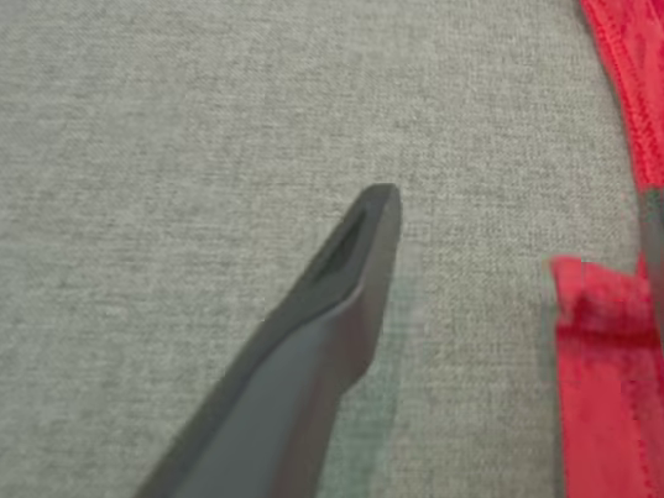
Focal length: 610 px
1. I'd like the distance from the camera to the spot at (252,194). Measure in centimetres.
around 14.3 cm
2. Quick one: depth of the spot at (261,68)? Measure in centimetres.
around 16.1 cm
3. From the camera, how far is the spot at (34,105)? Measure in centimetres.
around 16.2 cm
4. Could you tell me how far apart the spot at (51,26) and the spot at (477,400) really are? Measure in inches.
around 5.7 in
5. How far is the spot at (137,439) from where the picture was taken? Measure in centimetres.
around 12.2 cm
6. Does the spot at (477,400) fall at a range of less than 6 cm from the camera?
no
